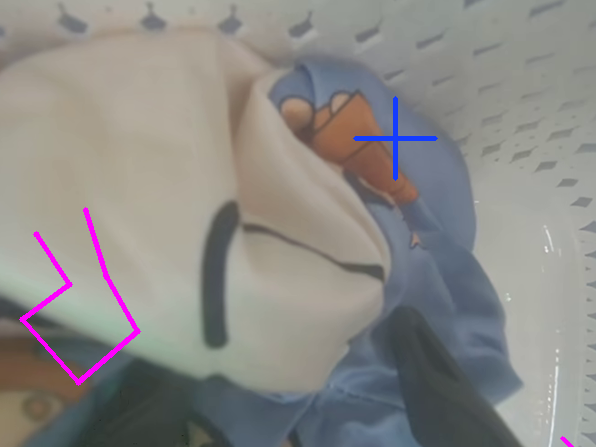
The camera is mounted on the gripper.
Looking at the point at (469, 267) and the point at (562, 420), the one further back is the point at (562, 420).
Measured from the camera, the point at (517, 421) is 171 millimeters away.
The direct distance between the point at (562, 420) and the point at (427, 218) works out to 122 millimeters.
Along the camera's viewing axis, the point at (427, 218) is 110 millimeters out.
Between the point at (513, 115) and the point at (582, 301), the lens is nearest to the point at (513, 115).
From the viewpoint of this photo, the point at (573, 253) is 162 millimeters away.
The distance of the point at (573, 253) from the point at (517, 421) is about 72 millimeters.
